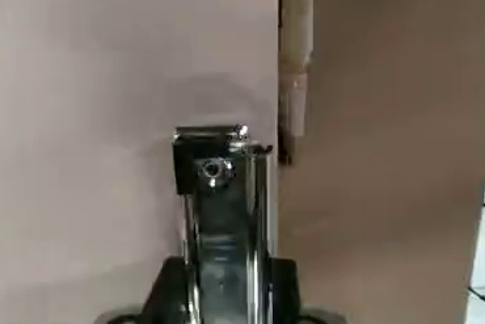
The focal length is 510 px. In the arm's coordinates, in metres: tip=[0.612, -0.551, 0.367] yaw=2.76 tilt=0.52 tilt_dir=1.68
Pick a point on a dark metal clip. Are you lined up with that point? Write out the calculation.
Dark metal clip: pixel (219, 194)
Going straight down, the gripper lands at: (232, 286)
Offset right in the picture ≈ -0.002 m
Offset up in the picture ≈ 0.035 m
Picture right, in the arm's axes = (cos(yaw), sin(yaw)) = (cos(2.76), sin(2.76)) = (-0.928, 0.372)
Picture up, in the arm's axes = (-sin(yaw), cos(yaw)) = (-0.372, -0.928)
Move = offset right × picture right + offset up × picture up = -0.002 × (-0.928, 0.372) + 0.035 × (-0.372, -0.928) = (-0.011, -0.033) m
Goal = tip + move = (0.612, -0.551) + (-0.011, -0.033) = (0.601, -0.584) m
Length of the move = √((-0.011)² + (-0.033)²) = 0.035 m
Lined up (within 0.02 m)? 0.035 ≥ 0.02, so no
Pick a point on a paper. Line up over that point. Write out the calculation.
Paper: pixel (36, 89)
Going straight down, the gripper lands at: (232, 286)
Offset right in the picture ≈ -0.047 m
Offset up in the picture ≈ 0.058 m
Picture right, in the arm's axes = (cos(yaw), sin(yaw)) = (cos(2.76), sin(2.76)) = (-0.928, 0.372)
Picture up, in the arm's axes = (-sin(yaw), cos(yaw)) = (-0.372, -0.928)
Move = offset right × picture right + offset up × picture up = -0.047 × (-0.928, 0.372) + 0.058 × (-0.372, -0.928) = (0.022, -0.071) m
Goal = tip + move = (0.612, -0.551) + (0.022, -0.071) = (0.634, -0.622) m
Length of the move = √(0.022² + (-0.071)²) = 0.074 m
Lined up before moving (within 0.02 m)? 0.074 ≥ 0.02, so no
